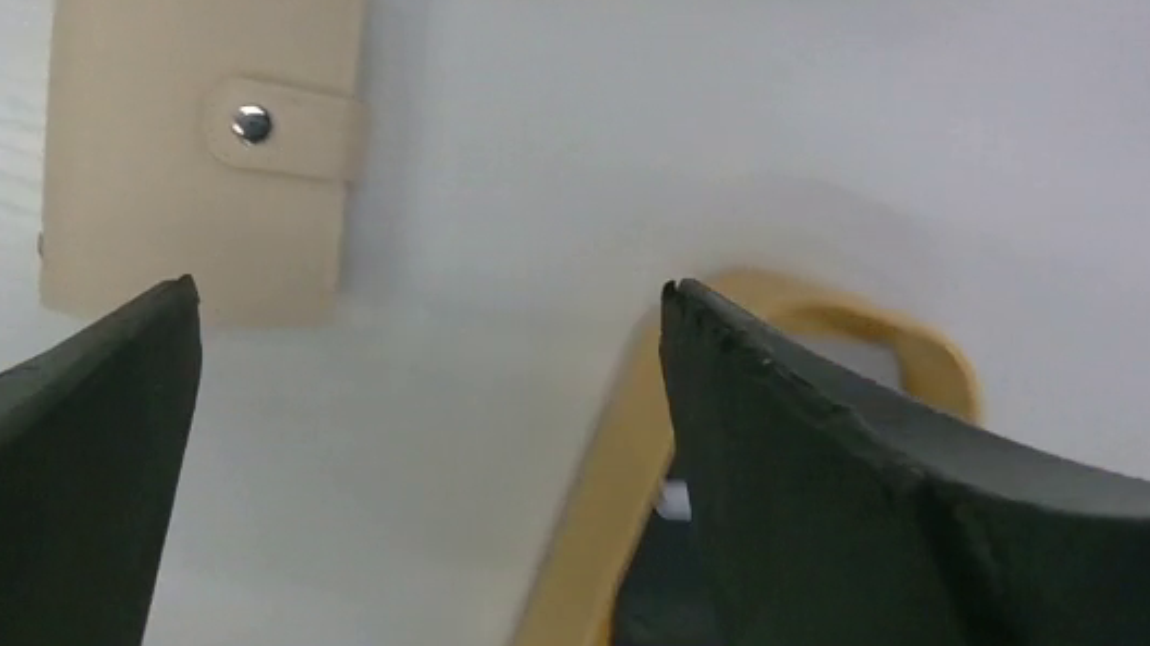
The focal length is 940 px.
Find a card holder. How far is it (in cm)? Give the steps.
Position in the image: (207, 29)
Edges: (48, 102), (363, 121)
Size in the image = √((363 - 48)² + (121 - 102)²) = 316 px
Physical size ≈ 7.8 cm
Distance from the camera = focal length · physical size / size in the image = 940 · 7.8 / 316 = 23.2 cm
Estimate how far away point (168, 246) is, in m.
0.24
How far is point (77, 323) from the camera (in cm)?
26.0
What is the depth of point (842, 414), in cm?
9.0
